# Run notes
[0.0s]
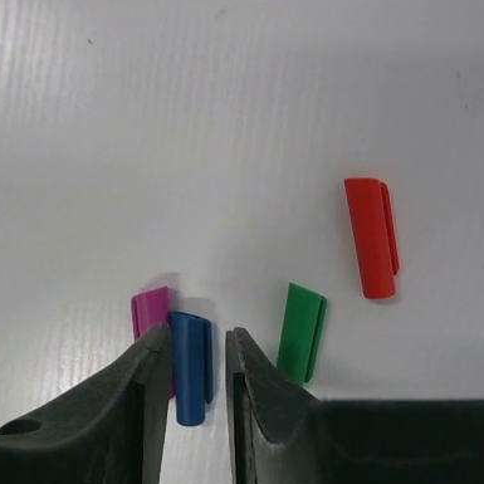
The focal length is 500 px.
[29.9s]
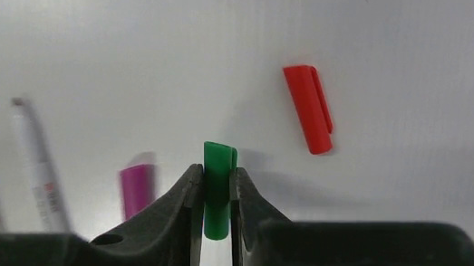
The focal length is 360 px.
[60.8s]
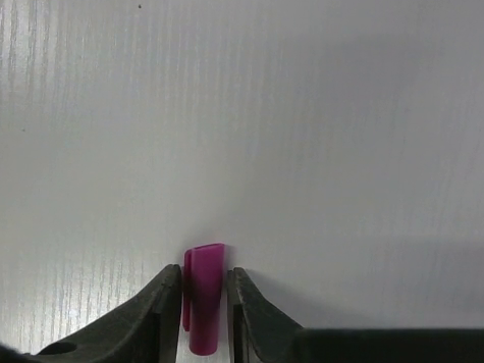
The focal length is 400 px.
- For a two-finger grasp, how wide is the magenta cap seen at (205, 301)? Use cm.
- I'd estimate 1.4 cm.
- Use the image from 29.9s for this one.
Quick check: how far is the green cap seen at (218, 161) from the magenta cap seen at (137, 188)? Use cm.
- That's roughly 5.0 cm.
